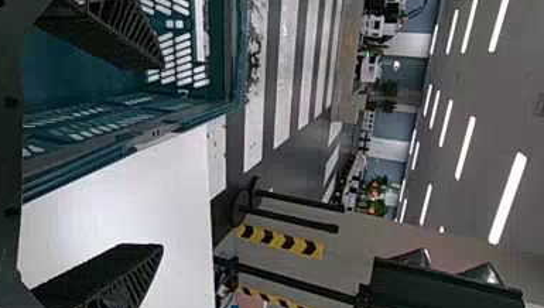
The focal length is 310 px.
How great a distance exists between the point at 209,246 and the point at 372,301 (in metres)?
1.262

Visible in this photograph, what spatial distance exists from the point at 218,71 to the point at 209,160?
5.903 ft

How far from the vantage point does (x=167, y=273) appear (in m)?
0.585

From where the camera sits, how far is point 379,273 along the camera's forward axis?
1661 millimetres

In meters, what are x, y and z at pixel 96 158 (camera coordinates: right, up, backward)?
(-0.120, -0.003, -0.211)

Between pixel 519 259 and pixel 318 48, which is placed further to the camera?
pixel 318 48

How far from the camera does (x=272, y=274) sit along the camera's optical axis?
179.6cm

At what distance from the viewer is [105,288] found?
189 millimetres

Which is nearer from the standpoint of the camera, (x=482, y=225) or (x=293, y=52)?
(x=293, y=52)

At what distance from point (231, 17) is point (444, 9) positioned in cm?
1364.4

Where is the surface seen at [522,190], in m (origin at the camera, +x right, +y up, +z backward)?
(2.780, -0.401, -3.312)

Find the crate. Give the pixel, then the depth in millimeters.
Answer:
(184, 123), 302 millimeters

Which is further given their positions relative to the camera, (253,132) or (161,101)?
(253,132)

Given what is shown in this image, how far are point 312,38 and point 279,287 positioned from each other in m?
3.162

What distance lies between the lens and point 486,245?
267.9 centimetres

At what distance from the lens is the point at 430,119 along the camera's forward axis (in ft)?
33.447

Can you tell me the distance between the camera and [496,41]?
503.8 cm

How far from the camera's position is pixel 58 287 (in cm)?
18.3
